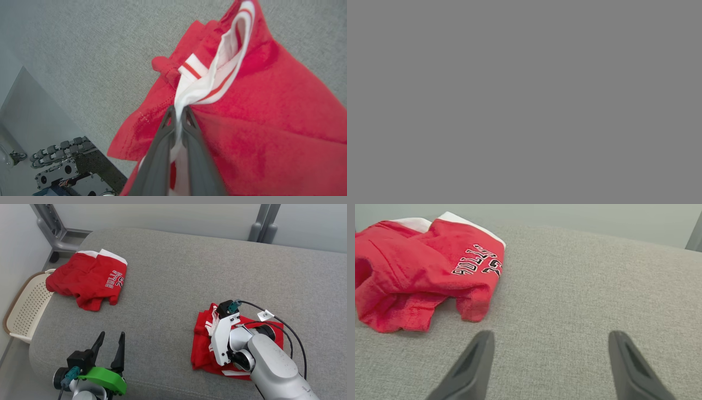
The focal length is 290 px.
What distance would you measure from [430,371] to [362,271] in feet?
0.327

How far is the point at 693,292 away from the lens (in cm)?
34.0

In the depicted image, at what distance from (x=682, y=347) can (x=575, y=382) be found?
116 millimetres

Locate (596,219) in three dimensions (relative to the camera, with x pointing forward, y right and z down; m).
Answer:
(0.775, 0.183, -0.219)

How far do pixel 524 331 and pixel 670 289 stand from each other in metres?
0.195

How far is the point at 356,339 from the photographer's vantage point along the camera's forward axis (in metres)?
0.245

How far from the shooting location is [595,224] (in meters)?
0.782

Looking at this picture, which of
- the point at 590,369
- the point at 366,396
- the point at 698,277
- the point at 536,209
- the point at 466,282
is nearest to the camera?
the point at 366,396

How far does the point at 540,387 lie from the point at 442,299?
12.1 cm

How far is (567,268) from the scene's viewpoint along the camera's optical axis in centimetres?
35.9

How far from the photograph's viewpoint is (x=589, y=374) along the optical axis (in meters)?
0.229

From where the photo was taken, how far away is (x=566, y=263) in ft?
1.205

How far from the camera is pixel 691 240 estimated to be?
0.768 metres

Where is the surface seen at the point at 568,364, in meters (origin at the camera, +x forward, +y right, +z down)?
(0.235, 0.034, 0.052)

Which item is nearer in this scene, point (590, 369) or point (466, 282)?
point (590, 369)

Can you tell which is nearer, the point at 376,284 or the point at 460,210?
the point at 376,284

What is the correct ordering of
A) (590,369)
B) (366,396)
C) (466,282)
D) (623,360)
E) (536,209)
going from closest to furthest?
1. (623,360)
2. (366,396)
3. (590,369)
4. (466,282)
5. (536,209)

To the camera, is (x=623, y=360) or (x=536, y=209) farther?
(x=536, y=209)

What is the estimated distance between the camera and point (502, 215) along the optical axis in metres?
0.806

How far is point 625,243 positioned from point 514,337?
294 millimetres

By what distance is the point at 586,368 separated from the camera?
9.19 inches

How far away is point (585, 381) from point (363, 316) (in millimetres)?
196

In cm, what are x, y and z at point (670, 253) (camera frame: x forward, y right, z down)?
(44.6, 22.4, -7.7)
